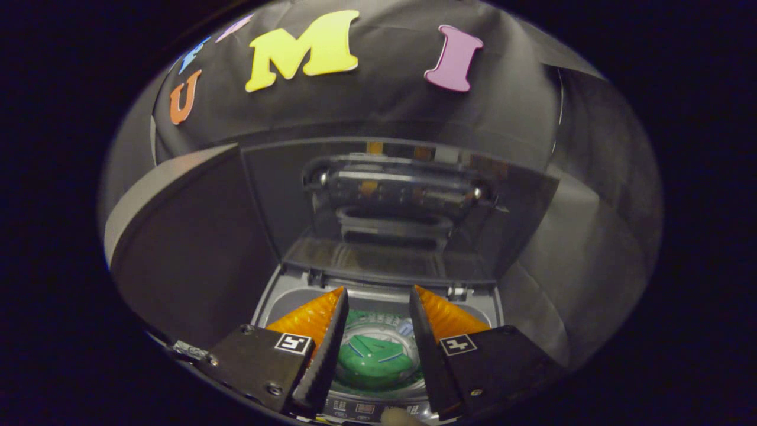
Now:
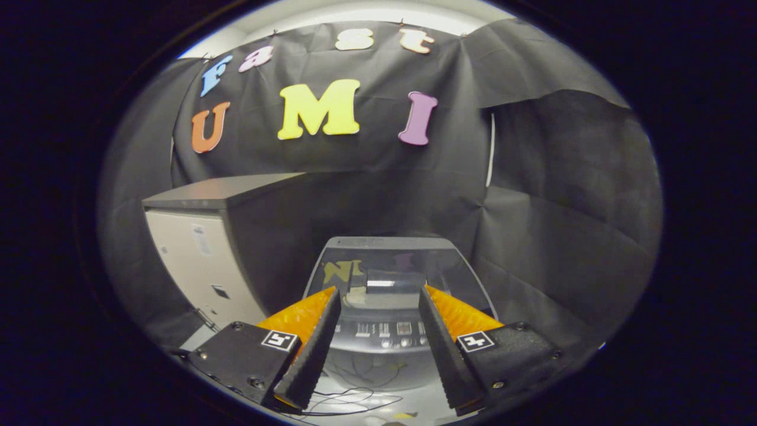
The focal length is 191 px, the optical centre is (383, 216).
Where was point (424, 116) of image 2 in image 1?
[464, 56]
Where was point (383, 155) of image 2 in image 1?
[398, 101]
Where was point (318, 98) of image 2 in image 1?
[297, 37]
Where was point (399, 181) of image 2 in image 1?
[422, 140]
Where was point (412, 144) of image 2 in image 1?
[445, 88]
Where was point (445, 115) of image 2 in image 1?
[494, 62]
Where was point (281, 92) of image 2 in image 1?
[252, 43]
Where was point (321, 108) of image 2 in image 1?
[301, 46]
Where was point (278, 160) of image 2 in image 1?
[249, 116]
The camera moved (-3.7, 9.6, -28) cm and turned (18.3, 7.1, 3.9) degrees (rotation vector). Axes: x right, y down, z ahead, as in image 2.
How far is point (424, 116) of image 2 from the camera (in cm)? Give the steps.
Match in image 1: (464, 56)
Lens distortion: too large to triangulate
Estimated depth ≈ 74.7 cm
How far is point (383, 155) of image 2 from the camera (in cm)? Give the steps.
Match in image 1: (398, 101)
Lens distortion: too large to triangulate
Estimated depth ≈ 80.5 cm
